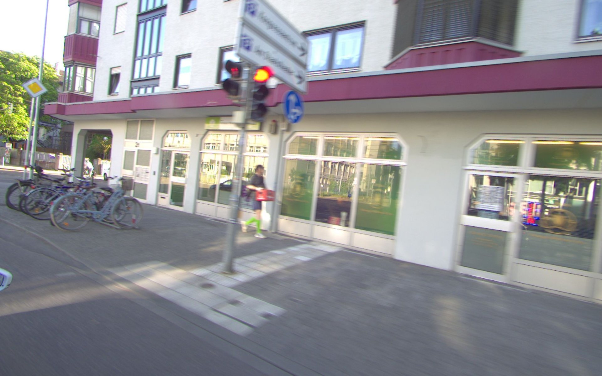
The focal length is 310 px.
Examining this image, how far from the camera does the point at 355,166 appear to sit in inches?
330

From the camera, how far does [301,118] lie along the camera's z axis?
5961mm

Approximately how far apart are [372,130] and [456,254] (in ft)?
11.1

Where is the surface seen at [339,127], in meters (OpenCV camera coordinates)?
(0.98, -1.76, 8.21)

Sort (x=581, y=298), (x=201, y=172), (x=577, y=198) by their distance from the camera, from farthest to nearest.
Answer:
(x=201, y=172), (x=577, y=198), (x=581, y=298)

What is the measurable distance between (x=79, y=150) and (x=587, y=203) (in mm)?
20876

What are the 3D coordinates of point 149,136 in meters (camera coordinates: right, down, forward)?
(-6.23, -2.35, 12.64)

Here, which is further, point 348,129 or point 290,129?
point 290,129

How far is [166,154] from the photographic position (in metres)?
12.4

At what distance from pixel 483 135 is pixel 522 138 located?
0.69 m

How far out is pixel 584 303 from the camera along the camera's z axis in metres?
5.39

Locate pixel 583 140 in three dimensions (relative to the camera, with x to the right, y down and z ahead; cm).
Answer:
(520, -100, 572)

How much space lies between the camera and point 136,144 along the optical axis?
1303 centimetres

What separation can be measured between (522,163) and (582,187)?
12.7 feet

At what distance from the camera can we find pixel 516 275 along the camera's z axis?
617cm

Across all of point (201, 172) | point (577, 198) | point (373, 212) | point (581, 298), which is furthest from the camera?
point (201, 172)

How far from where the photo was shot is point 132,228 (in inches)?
288

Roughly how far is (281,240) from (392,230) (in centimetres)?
278

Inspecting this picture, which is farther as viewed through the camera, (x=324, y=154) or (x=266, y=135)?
(x=266, y=135)

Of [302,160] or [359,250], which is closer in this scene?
[359,250]

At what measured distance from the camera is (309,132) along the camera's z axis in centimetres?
872

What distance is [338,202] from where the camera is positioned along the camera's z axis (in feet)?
36.9

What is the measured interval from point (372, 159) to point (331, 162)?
1254 millimetres
